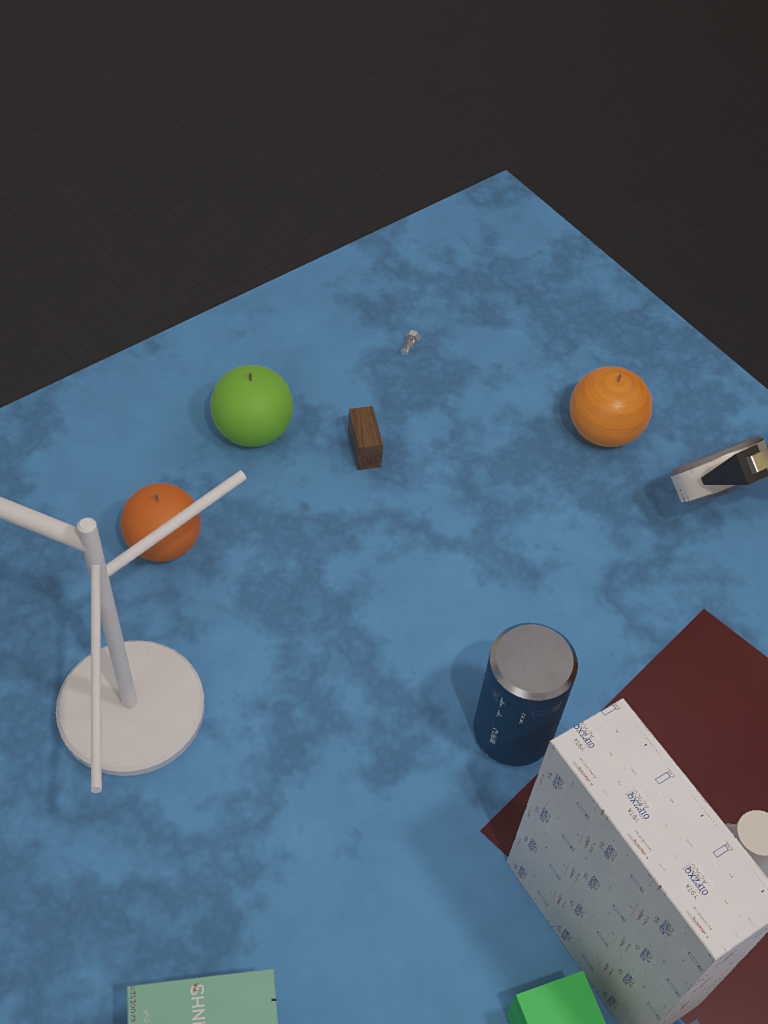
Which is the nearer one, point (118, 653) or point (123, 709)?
point (118, 653)

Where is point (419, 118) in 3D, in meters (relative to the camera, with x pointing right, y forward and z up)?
(0.075, 2.637, 0.829)

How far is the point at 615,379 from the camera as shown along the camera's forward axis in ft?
3.830

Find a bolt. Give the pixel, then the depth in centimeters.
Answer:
(410, 341), 126.8 centimeters

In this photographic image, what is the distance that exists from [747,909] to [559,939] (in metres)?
0.230

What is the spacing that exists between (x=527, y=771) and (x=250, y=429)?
1.294 ft

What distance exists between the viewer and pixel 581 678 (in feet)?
3.479

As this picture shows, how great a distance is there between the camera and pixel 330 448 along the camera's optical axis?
1193mm

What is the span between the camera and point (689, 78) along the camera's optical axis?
276.9cm

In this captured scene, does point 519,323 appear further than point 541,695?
Yes

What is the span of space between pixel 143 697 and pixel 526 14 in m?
2.334

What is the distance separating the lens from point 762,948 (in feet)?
3.060

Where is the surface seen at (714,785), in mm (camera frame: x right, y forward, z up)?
(266, 1008, -220)

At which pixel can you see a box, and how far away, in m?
(636,870), 0.758 m

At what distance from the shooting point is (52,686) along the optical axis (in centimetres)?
103.1

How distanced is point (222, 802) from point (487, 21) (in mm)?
2341

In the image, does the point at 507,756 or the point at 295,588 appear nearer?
the point at 507,756

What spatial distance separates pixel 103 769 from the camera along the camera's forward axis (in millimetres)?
979

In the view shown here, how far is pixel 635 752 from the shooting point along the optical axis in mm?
787
